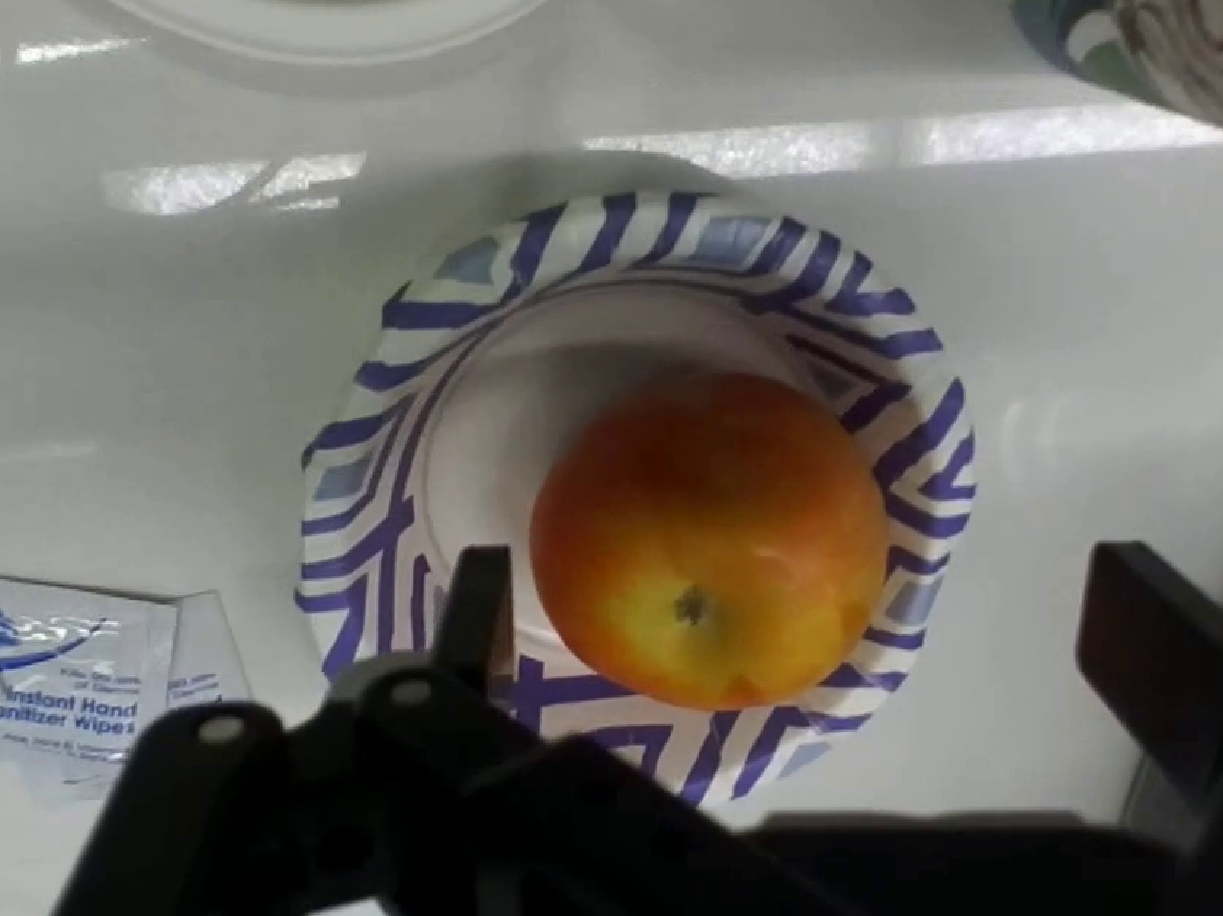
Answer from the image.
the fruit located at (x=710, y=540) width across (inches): 2.9
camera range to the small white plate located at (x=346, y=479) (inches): 8.0
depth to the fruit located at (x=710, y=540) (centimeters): 20.4
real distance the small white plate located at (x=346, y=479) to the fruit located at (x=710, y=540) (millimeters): 71
